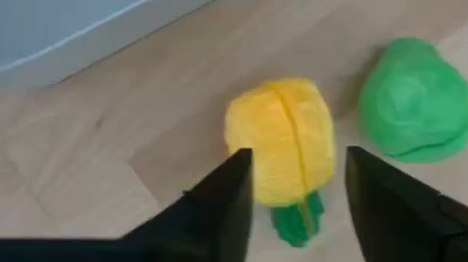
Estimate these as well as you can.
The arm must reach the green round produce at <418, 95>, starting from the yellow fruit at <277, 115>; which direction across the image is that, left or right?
right
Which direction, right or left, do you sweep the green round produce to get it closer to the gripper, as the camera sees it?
left
